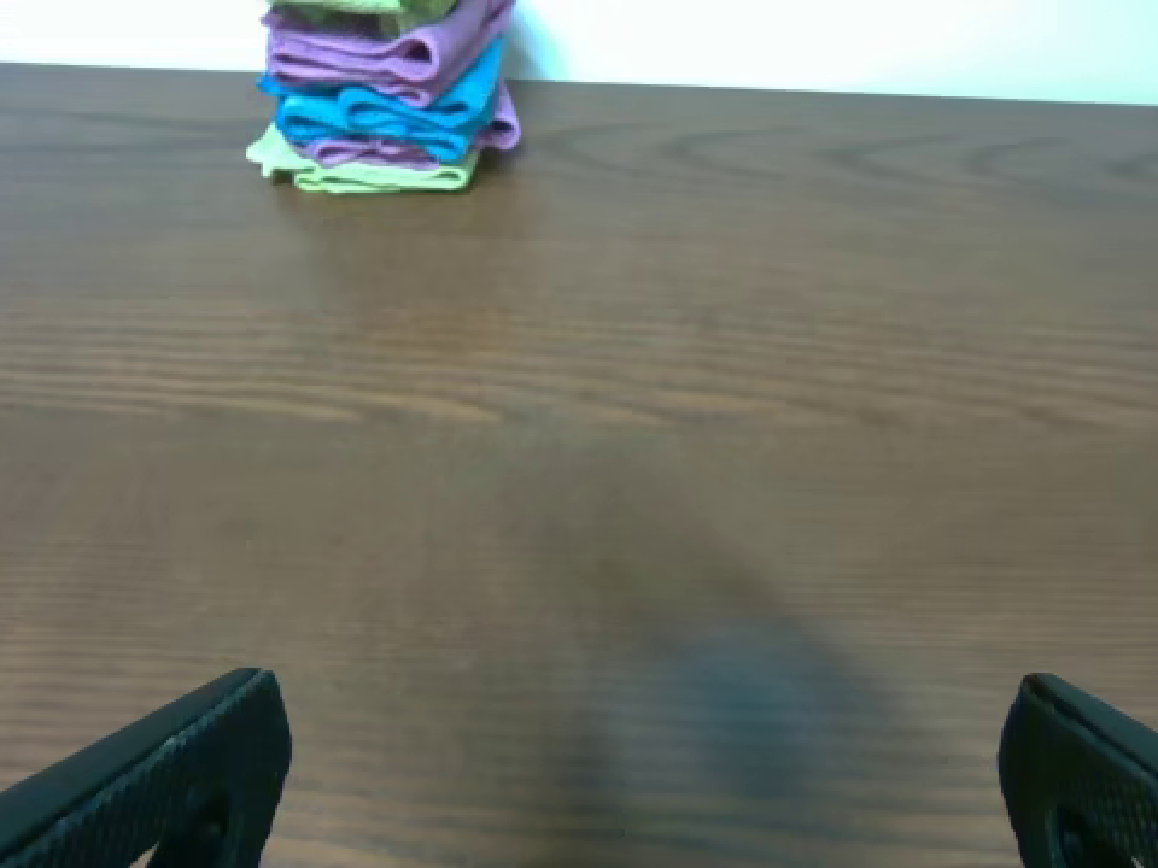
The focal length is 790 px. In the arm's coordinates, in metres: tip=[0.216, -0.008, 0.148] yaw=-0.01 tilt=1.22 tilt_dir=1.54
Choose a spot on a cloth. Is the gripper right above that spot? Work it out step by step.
Cloth: pixel (329, 49)
Going straight down, the gripper lands: below the image
Error right in the image ≈ -0.154 m
Error up in the image ≈ 0.375 m
Image right, in the arm's axes = (cos(yaw), sin(yaw)) = (cos(-0.01), sin(-0.01)) = (1.000, -0.010)
Image up, in the arm's axes = (-sin(yaw), cos(yaw)) = (0.010, 1.000)
Move = error right × image right + error up × image up = -0.154 × (1.000, -0.010) + 0.375 × (0.010, 1.000) = (-0.150, 0.377) m
New position = tip + move = (0.216, -0.008) + (-0.150, 0.377) = (0.066, 0.369) m
Distance to move = √((-0.150)² + 0.377²) = 0.406 m
Lined up (within 0.02 m)? 0.406 ≥ 0.02, so no
